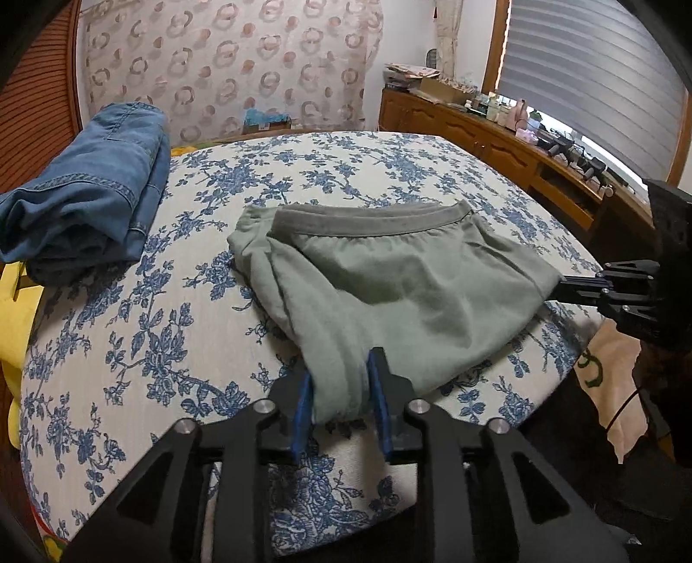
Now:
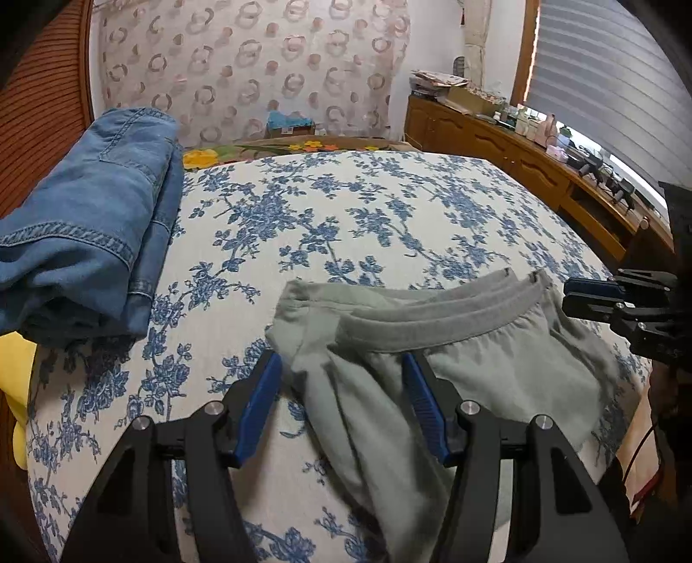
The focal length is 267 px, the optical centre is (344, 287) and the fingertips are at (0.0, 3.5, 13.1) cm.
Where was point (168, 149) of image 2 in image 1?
[160, 133]
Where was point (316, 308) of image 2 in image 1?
[265, 221]
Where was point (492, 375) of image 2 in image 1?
[402, 262]
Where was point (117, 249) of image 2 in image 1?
[125, 192]
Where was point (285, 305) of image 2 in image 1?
[242, 221]
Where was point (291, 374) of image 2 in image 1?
[241, 259]
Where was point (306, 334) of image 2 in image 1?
[256, 237]
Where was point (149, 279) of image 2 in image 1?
[144, 222]
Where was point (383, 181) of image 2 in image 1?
[335, 152]
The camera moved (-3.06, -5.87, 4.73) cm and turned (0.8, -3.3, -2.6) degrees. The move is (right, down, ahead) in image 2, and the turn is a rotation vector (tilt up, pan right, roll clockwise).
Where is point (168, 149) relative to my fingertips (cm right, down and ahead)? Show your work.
Match in image 1: (160, 133)
Lens distortion: too large to triangulate
Estimated depth ≈ 19.1 cm
Right of the camera ≈ -17.1 cm
Down from the camera ≈ -13.4 cm
From the fingertips = (right, down, depth) − fingertips = (-17.1, -13.4, 19.1) − (0.0, 3.5, 13.1) = (-17.1, -16.9, 6.0) cm
Between the fingers? no
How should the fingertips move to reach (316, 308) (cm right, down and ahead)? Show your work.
Match in image 1: (265, 221)
Lens distortion: small
Without the rotation = (265, 221) rotated by (-0.8, 3.3, 2.6) degrees = (285, 223)
Shift in y = 223 − 308 = -85 px
Pixels from centre = 223 − 287 = -64 px
Depth = (focal length × move down − pixels from centre × move ahead) ÷ shift = (267 × (-5.87) − (-64) × 4.73) ÷ (-85) = (-1567.29 − (-302.72)) ÷ (-85) = -1264.57 ÷ (-85) = 14.9 cm
Right of the camera = (x − centre x) × depth ÷ focal length = (316 − 344) × 14.9 ÷ 267 = -1.6 cm
Down from the camera = (y − centre y) × depth ÷ focal length = (308 − 287) × 14.9 ÷ 267 = 1.2 cm
From the fingertips = (right, down, depth) − fingertips = (-1.6, 1.2, 14.9) − (0.0, 3.5, 13.1) = (-1.6, -2.3, 1.8) cm
Between the fingers? no
